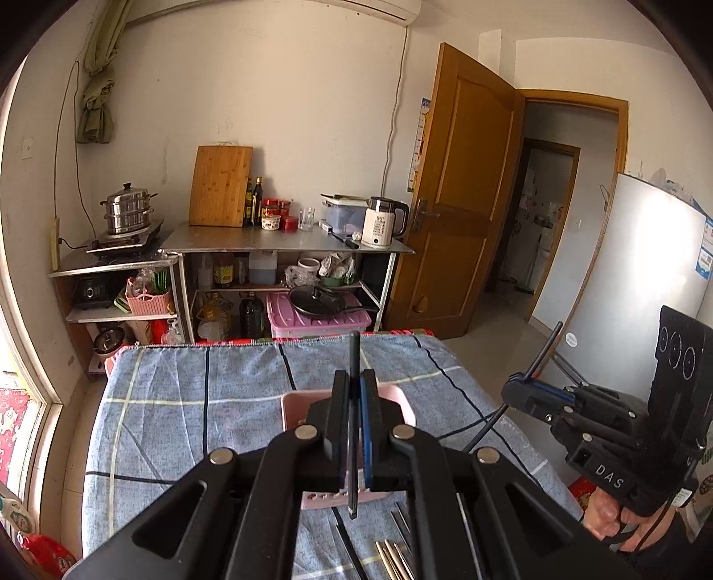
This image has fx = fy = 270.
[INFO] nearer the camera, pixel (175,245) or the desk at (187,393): desk at (187,393)
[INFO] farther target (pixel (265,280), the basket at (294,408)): pixel (265,280)
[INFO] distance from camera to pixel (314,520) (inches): 10.7
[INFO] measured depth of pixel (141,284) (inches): 37.6
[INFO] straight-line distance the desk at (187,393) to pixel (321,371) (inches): 10.4
